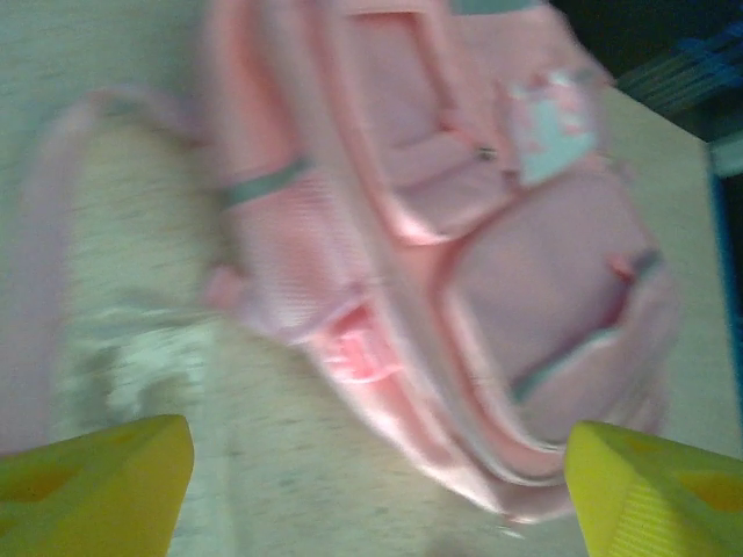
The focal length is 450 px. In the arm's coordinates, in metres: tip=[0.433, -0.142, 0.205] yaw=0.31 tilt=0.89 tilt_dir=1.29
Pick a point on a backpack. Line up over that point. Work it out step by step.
Backpack: pixel (464, 232)
Spot straight below the gripper: (185, 405)
Error right in the picture ≈ 0.138 m
Error up in the picture ≈ 0.104 m
Picture right, in the arm's axes = (cos(yaw), sin(yaw)) = (cos(0.31), sin(0.31)) = (0.952, 0.305)
Picture up, in the arm's axes = (-sin(yaw), cos(yaw)) = (-0.305, 0.952)
Move = error right * picture right + error up * picture up = 0.138 * (0.952, 0.305) + 0.104 * (-0.305, 0.952) = (0.100, 0.141) m
Goal = tip + move = (0.433, -0.142) + (0.100, 0.141) = (0.533, -0.001) m
Distance to move = sqrt(0.100^2 + 0.141^2) = 0.173 m
Lined up to begin with (within 0.02 m)? 0.173 >= 0.02, so no
